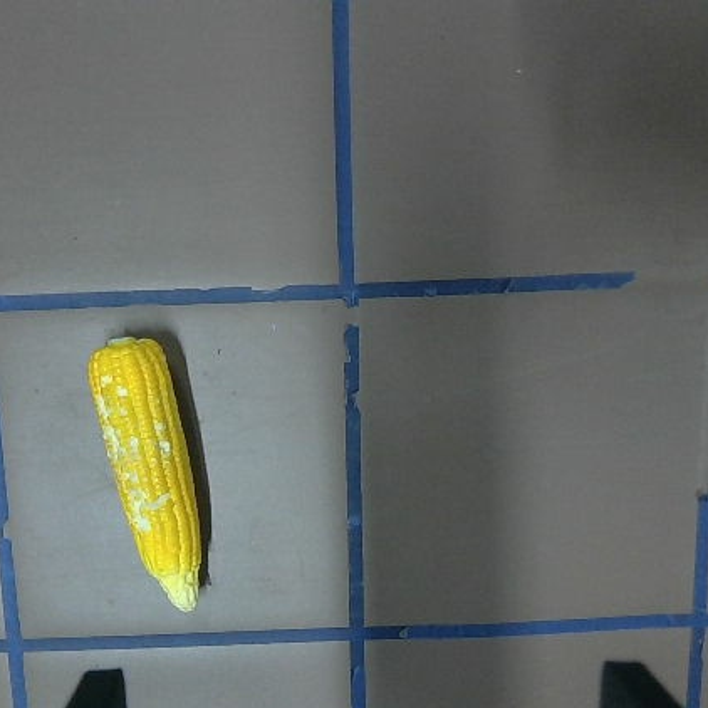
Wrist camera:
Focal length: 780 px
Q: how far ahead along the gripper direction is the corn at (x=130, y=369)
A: approximately 31.0 centimetres
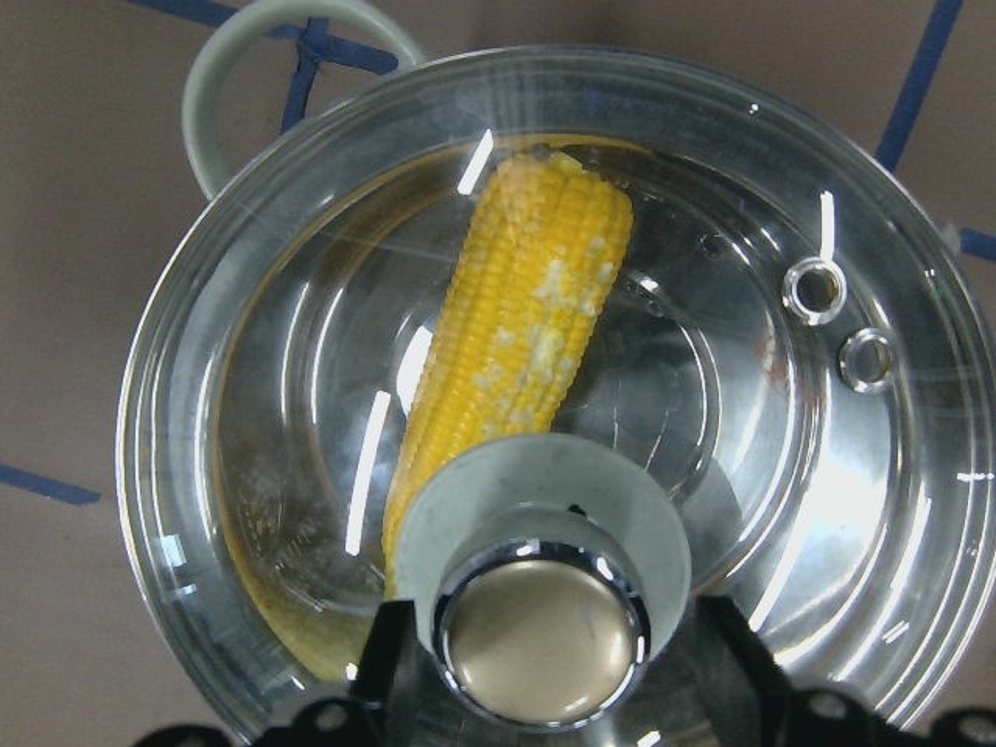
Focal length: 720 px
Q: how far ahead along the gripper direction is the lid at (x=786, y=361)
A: approximately 11.0 centimetres
